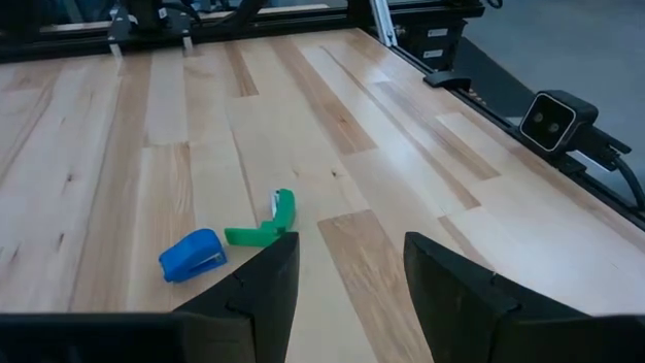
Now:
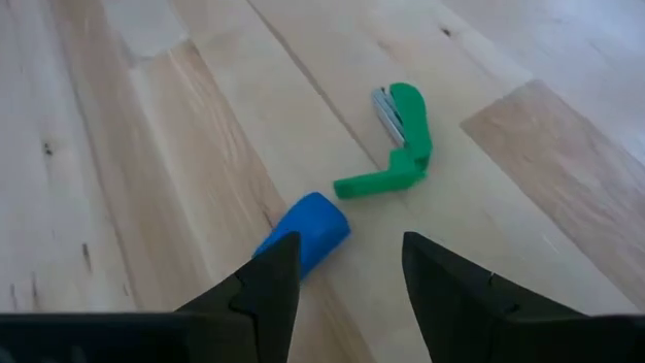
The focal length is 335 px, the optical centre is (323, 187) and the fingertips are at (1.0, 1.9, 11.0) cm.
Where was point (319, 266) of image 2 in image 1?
[197, 274]
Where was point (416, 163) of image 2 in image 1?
[277, 230]
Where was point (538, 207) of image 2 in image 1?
[339, 274]
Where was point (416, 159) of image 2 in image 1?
[277, 228]
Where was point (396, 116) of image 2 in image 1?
[276, 204]
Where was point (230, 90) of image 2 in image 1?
[196, 173]
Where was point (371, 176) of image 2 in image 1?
[248, 230]
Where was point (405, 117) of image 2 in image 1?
[280, 205]
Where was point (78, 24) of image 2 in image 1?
[127, 115]
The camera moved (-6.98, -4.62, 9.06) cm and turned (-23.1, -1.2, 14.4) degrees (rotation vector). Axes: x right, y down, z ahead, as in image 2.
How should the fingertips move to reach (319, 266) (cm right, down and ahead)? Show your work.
In image 1: (197, 274)
Lens distortion: small
With the camera's turn undone = (197, 274) rotated by (23.1, 1.2, -14.4) degrees = (217, 164)
Shift in x = 217 − 319 = -102 px
Pixels from centre = 217 − 323 = -106 px
Depth = (focal length × move right − pixels from centre × move ahead) ÷ shift = (335 × (-6.98) − (-106) × 9.06) ÷ (-102) = (-2338.3 − (-960.36)) ÷ (-102) = -1377.94 ÷ (-102) = 13.5 cm
Right of the camera = (x − centre x) × depth ÷ focal length = (319 − 323) × 13.5 ÷ 335 = -0.2 cm
Down from the camera = (y − centre y) × depth ÷ focal length = (266 − 187) × 13.5 ÷ 335 = 3.2 cm
Offset = (right, down, depth) − fingertips = (-0.2, 3.2, 13.5) − (1.0, 1.9, 11.0) = (-1.2, 1.3, 2.5) cm
Between the fingers? no
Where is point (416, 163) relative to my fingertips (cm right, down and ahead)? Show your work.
In image 1: (277, 230)
Lens distortion: small
With the camera's turn undone = (277, 230) rotated by (23.1, 1.2, -14.4) degrees = (278, 104)
Shift in x = 278 − 416 = -138 px
Pixels from centre = 278 − 323 = -45 px
Depth = (focal length × move right − pixels from centre × move ahead) ÷ shift = (335 × (-6.98) − (-45) × 9.06) ÷ (-138) = (-2338.3 − (-407.7)) ÷ (-138) = -1930.6 ÷ (-138) = 14.0 cm
Right of the camera = (x − centre x) × depth ÷ focal length = (416 − 323) × 14.0 ÷ 335 = 3.9 cm
Down from the camera = (y − centre y) × depth ÷ focal length = (163 − 187) × 14.0 ÷ 335 = -1.0 cm
Offset = (right, down, depth) − fingertips = (3.9, -1.0, 14.0) − (1.0, 1.9, 11.0) = (2.9, -2.9, 3.0) cm
Between the fingers? no
